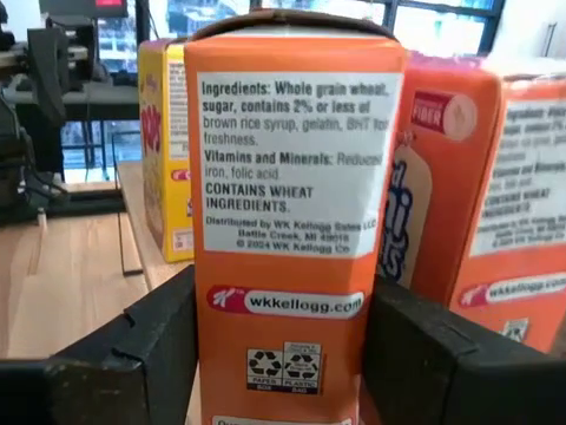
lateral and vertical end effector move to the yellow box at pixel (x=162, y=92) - Left 5.1 cm; up 4.4 cm
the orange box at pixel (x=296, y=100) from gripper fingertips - 5.6 cm
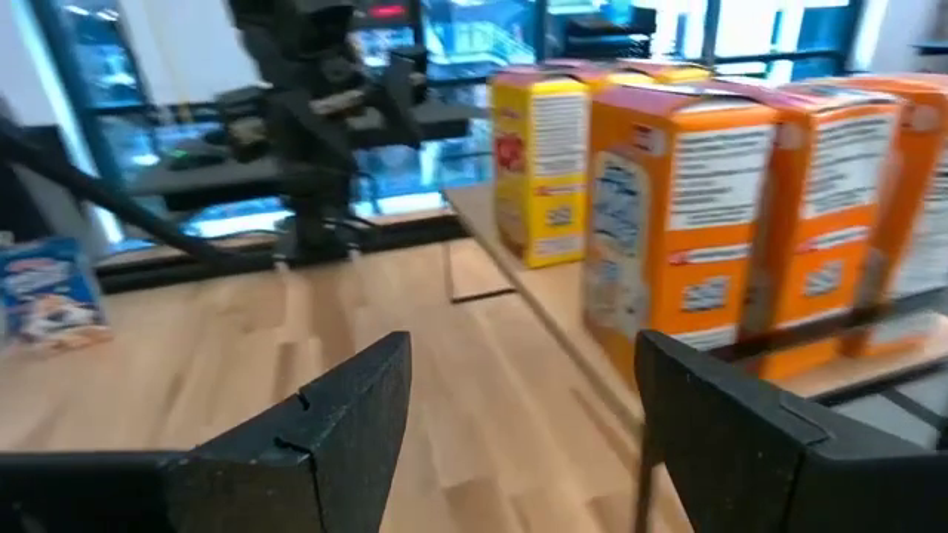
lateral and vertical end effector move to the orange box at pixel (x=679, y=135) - Right 5.6 cm; up 4.0 cm
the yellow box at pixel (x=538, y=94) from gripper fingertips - 21.7 cm
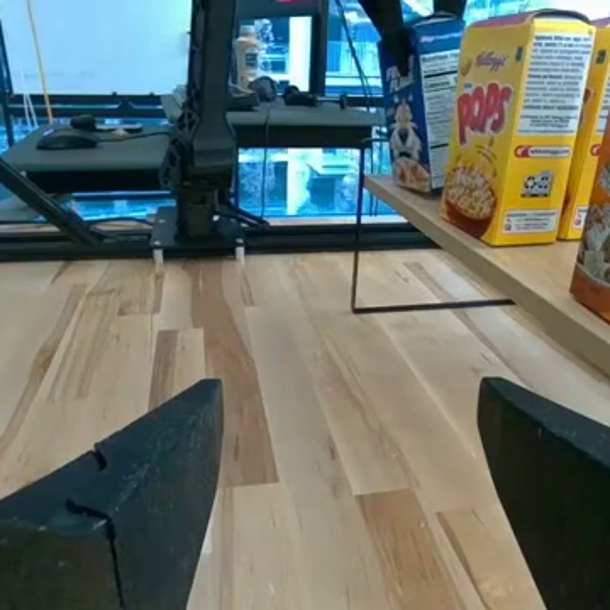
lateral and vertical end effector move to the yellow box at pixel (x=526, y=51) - Right 10.3 cm; up 7.9 cm
